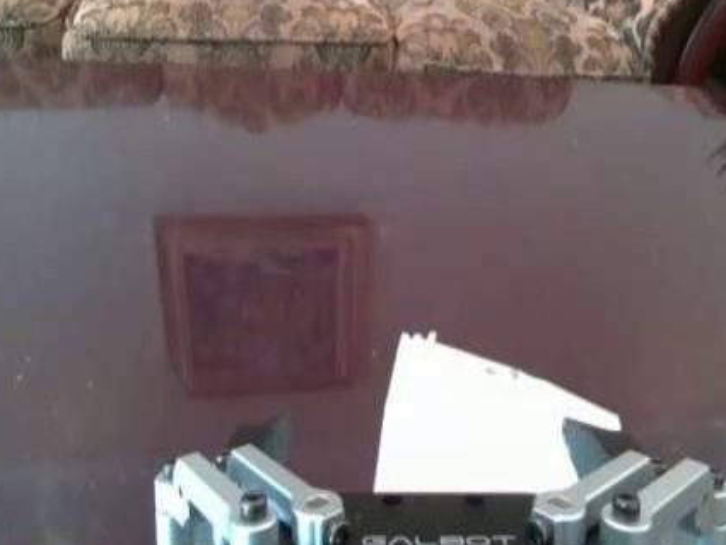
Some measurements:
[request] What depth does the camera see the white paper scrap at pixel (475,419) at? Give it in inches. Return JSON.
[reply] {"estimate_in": 12.0}
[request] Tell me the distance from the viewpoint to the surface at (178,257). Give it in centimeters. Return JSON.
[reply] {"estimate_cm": 39.5}
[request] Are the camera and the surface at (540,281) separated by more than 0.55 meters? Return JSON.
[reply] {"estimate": false}
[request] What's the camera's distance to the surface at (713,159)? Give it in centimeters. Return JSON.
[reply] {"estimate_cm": 58.4}
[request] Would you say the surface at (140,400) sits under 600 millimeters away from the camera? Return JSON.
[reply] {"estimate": true}
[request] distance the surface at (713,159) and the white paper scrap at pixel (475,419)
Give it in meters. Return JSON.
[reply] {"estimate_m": 0.452}
